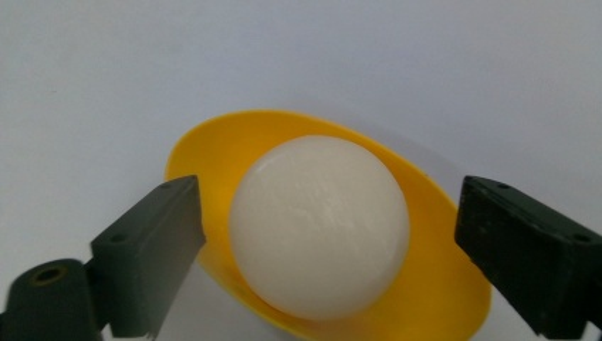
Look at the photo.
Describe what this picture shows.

A white ball rests in a yellow, oval, bowl-like holder on a pale surface, with a dark gripper jaw on either side.

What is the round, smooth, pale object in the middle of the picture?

A white ball

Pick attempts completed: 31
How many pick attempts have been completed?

31 attempts

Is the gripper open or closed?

The gripper is open, with its two jaws spread wide apart.

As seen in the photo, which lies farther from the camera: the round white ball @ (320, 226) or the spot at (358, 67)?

the spot at (358, 67)

